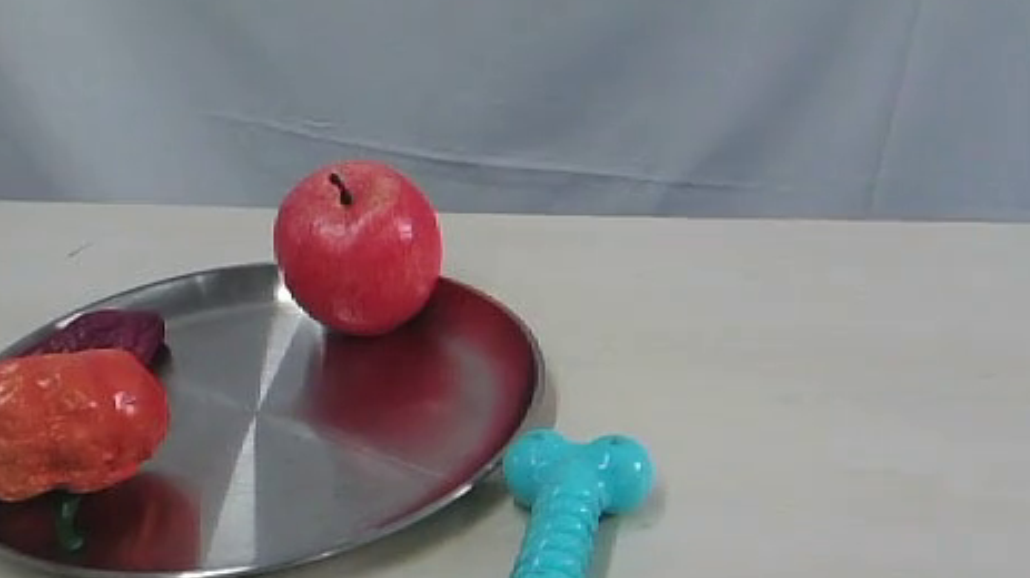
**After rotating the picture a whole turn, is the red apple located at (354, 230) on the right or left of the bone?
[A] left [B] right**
A

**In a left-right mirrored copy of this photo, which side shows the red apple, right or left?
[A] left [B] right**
B

